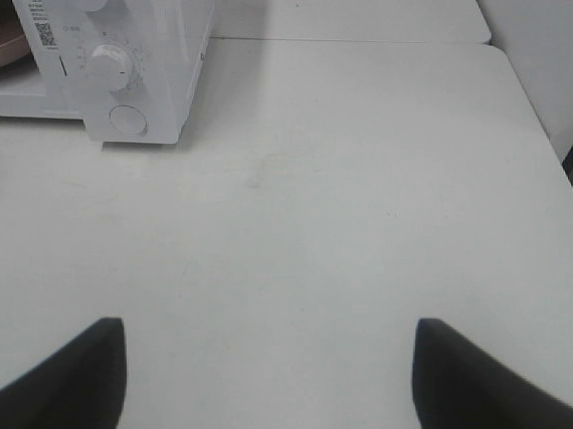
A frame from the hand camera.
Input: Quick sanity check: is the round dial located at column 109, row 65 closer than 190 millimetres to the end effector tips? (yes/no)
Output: no
